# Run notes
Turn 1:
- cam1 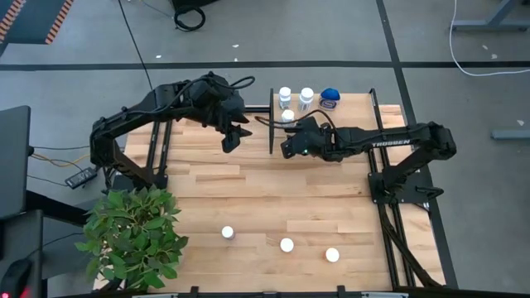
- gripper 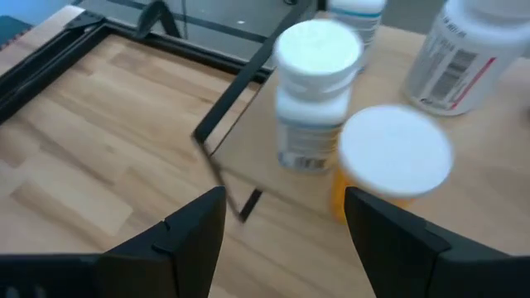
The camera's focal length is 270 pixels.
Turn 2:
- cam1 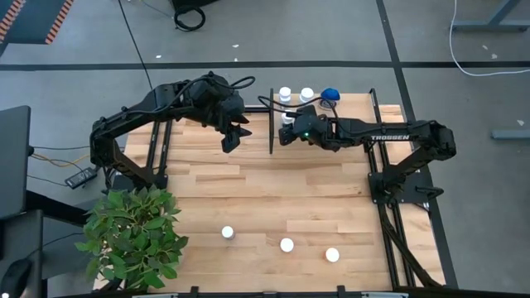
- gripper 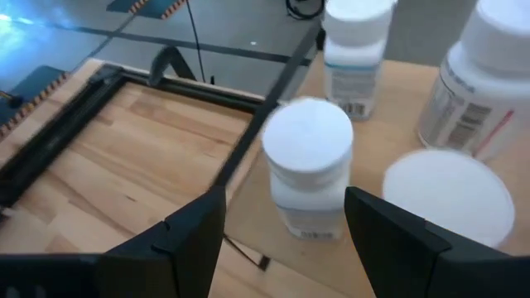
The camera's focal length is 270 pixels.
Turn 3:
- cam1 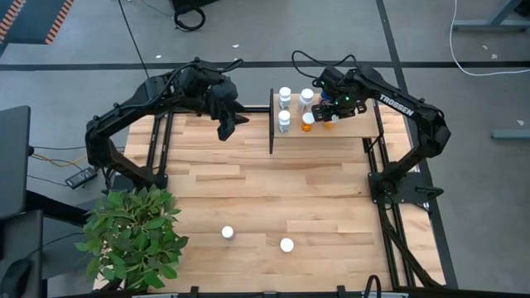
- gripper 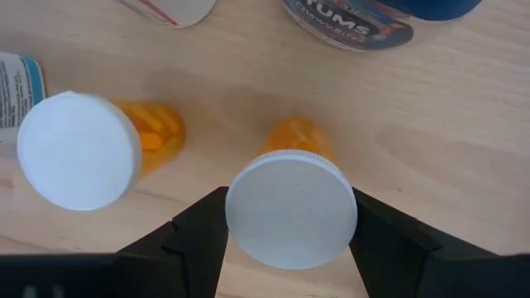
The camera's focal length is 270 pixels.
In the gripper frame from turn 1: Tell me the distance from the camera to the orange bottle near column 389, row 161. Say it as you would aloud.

Eleven centimetres.

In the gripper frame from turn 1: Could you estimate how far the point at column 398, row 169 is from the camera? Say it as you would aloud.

Eleven centimetres.

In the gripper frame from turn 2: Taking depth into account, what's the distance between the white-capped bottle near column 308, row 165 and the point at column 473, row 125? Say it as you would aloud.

Eleven centimetres.

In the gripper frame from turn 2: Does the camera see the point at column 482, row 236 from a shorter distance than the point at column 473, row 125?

Yes.

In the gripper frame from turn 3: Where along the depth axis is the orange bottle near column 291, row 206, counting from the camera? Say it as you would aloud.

Nine centimetres.

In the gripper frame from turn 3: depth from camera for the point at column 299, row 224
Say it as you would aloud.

Ten centimetres.

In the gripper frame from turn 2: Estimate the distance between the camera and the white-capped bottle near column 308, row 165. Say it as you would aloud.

Eleven centimetres.

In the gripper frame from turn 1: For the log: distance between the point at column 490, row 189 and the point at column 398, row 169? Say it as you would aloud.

Ten centimetres.

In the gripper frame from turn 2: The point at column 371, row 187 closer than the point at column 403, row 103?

Yes.

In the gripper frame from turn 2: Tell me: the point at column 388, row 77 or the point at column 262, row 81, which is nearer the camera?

The point at column 388, row 77.

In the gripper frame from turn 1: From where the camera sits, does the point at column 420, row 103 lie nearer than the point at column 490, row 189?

No.

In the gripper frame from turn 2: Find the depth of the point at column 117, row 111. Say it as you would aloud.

Fifty-three centimetres.

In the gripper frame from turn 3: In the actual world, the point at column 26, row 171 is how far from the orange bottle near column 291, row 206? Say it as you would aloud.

Ten centimetres.

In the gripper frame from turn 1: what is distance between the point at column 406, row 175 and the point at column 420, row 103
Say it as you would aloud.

Twelve centimetres.

